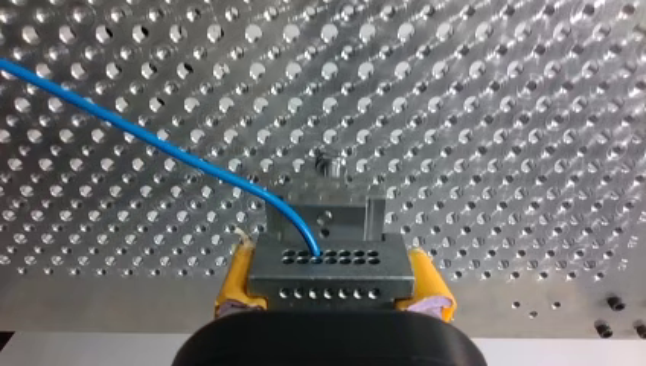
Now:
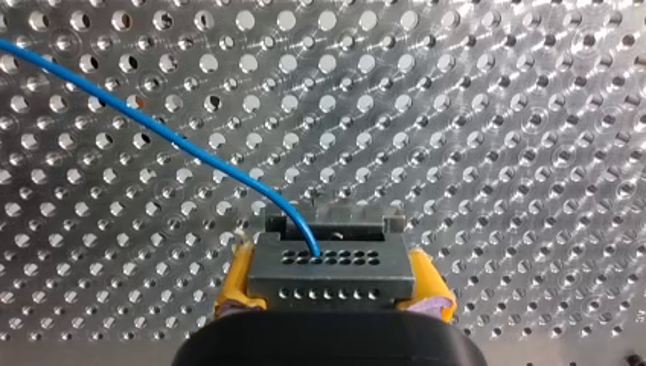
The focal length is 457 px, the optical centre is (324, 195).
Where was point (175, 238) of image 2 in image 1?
[194, 191]
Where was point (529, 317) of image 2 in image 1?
[517, 263]
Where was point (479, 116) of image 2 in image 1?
[475, 82]
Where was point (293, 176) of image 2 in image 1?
[298, 136]
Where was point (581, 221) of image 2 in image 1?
[571, 179]
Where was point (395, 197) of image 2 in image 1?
[394, 156]
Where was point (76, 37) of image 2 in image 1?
[91, 9]
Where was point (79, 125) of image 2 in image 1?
[101, 91]
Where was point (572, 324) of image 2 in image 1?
[557, 269]
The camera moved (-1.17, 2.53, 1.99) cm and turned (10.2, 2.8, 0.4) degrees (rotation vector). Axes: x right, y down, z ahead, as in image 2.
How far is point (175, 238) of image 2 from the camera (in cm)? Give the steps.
In image 1: (194, 191)
Lens distortion: small
Without the rotation = (194, 191) rotated by (-10.2, -2.8, -0.4) degrees = (168, 275)
Disparity in y = 275 − 238 = 37 px
Pixels from centre = 275 − 195 = 80 px
Depth = (focal length × move down − pixels from centre × move ahead) ÷ disparity = (457 × 2.53 − 80 × 1.99) ÷ 37 = (1156.21 − 159.2) ÷ 37 = 997.01 ÷ 37 = 26.9 cm
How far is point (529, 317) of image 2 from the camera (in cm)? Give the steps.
In image 1: (517, 263)
Lens distortion: small
Without the rotation = (517, 263) rotated by (-10.2, -2.8, -0.4) degrees = (500, 346)
Disparity in x = 500 − 529 = -29 px
Pixels from centre = 500 − 324 = 176 px
Depth = (focal length × move right − pixels from centre × move ahead) ÷ disparity = (457 × (-1.17) − 176 × 1.99) ÷ (-29) = (-534.69 − 350.24) ÷ (-29) = -884.93 ÷ (-29) = 30.5 cm
